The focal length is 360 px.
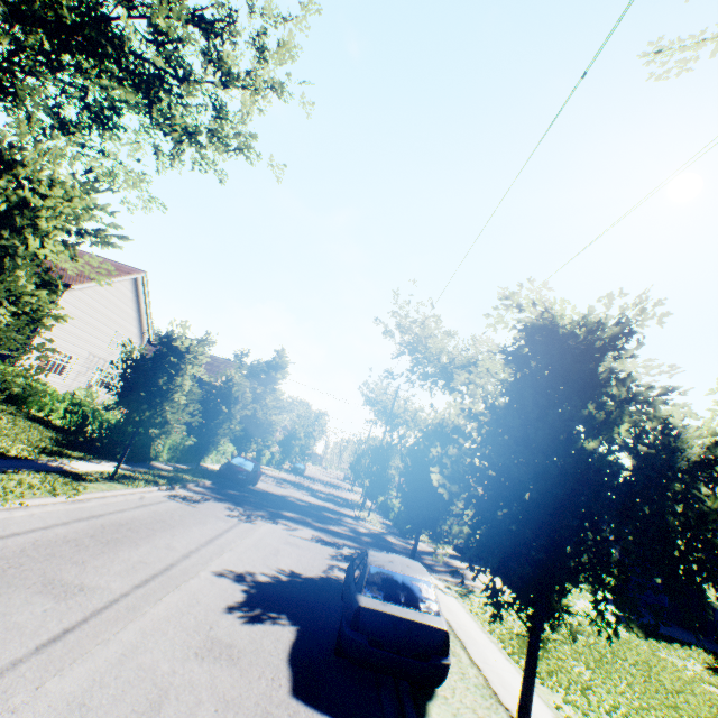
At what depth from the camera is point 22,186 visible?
288 inches

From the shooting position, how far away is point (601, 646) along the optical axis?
11820mm

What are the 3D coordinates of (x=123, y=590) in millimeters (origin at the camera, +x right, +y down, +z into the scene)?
(-4082, 4023, 6234)

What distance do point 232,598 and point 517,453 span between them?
638cm

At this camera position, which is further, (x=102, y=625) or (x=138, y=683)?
(x=102, y=625)

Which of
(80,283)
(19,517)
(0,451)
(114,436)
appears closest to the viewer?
(19,517)

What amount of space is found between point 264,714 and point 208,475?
19.4 meters

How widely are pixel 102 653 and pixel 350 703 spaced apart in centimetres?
352

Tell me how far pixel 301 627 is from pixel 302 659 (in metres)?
1.12

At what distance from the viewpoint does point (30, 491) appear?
902 centimetres

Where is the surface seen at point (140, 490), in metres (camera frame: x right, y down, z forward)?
(-7.93, 4.79, 13.05)

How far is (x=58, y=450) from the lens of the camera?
14.4 meters

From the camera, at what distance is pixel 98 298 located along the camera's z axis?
87.9 ft

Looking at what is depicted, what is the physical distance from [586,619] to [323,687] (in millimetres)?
15226

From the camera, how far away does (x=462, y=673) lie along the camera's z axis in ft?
24.0

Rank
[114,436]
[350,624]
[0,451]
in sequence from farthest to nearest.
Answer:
[114,436], [0,451], [350,624]

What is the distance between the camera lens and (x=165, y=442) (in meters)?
20.6

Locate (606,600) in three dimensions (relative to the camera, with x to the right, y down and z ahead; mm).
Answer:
(3066, 2996, 4449)

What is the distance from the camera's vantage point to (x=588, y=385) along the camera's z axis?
5.24 m

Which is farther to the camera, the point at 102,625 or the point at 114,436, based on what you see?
the point at 114,436

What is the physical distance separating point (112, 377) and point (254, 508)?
74.1ft

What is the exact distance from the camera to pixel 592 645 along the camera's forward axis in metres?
11.9
